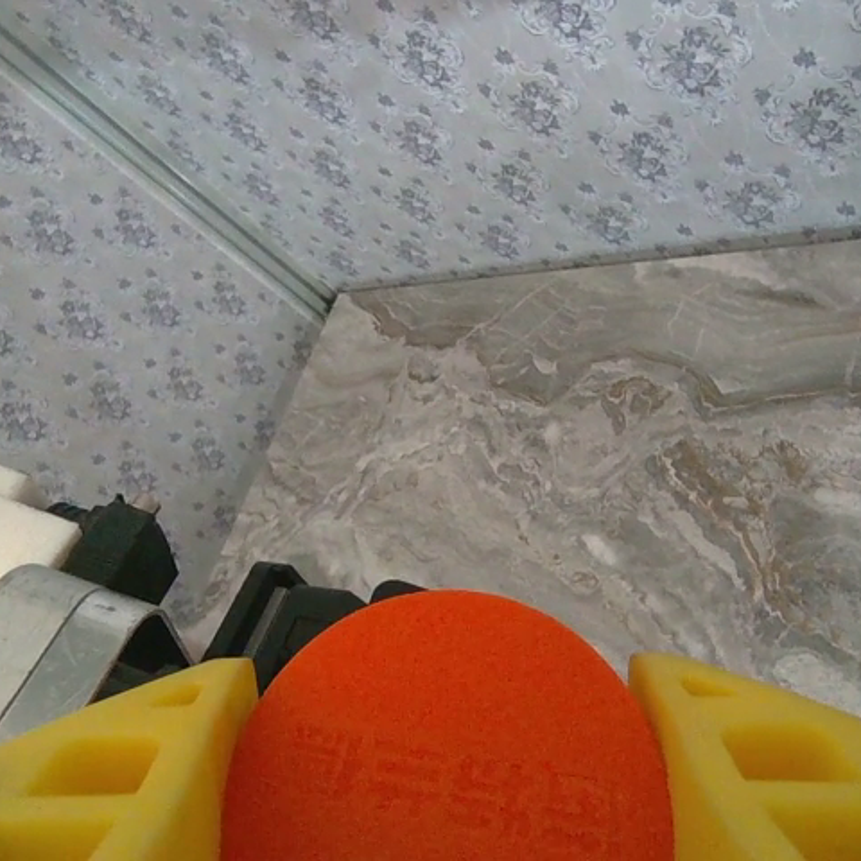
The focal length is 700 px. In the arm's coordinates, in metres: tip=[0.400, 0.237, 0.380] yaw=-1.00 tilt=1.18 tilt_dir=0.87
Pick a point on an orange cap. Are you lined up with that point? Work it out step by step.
Orange cap: at (449, 734)
Where the gripper would land if lowered straight down: (439, 696)
Gap right in the image: about 0.010 m
Gap up in the image: about -0.009 m
Image right, in the arm's axes = (cos(yaw), sin(yaw)) = (cos(-1.00), sin(-1.00)) = (0.540, -0.841)
Image up, in the arm's axes = (-sin(yaw), cos(yaw)) = (0.841, 0.540)
Move = gap right * image right + gap up * image up = 0.010 * (0.540, -0.841) + (-0.009) * (0.841, 0.540) = (-0.002, -0.013) m
Goal = tip + move = (0.400, 0.237) + (-0.002, -0.013) = (0.398, 0.224) m
Length of the move = sqrt((-0.002)^2 + (-0.013)^2) = 0.013 m
Lined up (within 0.02 m)? 0.013 < 0.02, so yes
